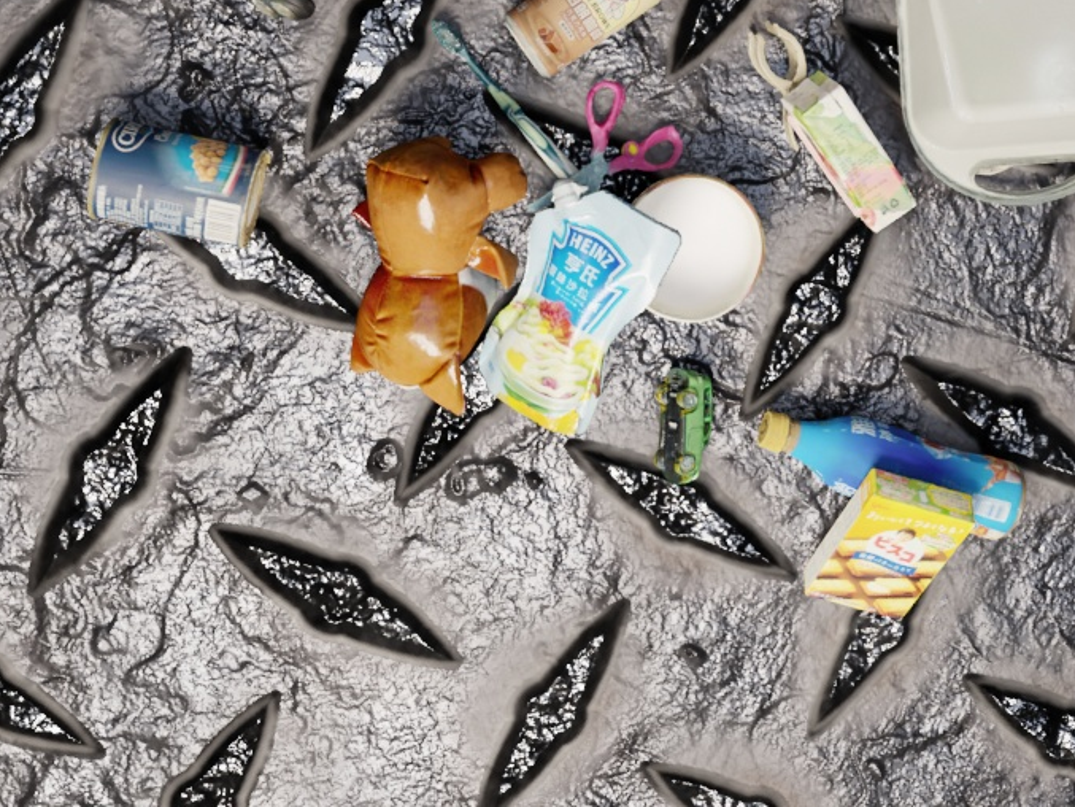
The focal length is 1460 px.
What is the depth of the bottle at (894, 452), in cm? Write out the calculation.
Opposite edges: (757, 425), (1020, 510)
Real span ≈ 22.3 cm
Span in pixels = √((1020 − 757)² + (510 − 425)²) = 276 px
Distance = focal length × real span / span in pixels = 1460 × 22.3 / 276 = 118.0 cm
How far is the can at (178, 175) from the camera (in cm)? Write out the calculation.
Opposite edges: (91, 165), (259, 203)
Real span ≈ 12.5 cm
Span in pixels = √((259 − 91)² + (203 − 165)²) = 172 px
Distance = focal length × real span / span in pixels = 1460 × 12.5 / 172 = 106.1 cm
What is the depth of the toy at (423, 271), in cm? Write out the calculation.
Opposite edges: (509, 153), (447, 410)
Real span ≈ 19.7 cm
Span in pixels = √((509 − 447)² + (410 − 153)²) = 264 px
Distance = focal length × real span / span in pixels = 1460 × 19.7 / 264 = 108.9 cm
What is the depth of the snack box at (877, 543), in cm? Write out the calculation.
Opposite edges: (932, 484), (848, 607)
Real span ≈ 11.9 cm
Span in pixels = √((932 − 848)² + (607 − 484)²) = 149 px
Distance = focal length × real span / span in pixels = 1460 × 11.9 / 149 = 116.6 cm
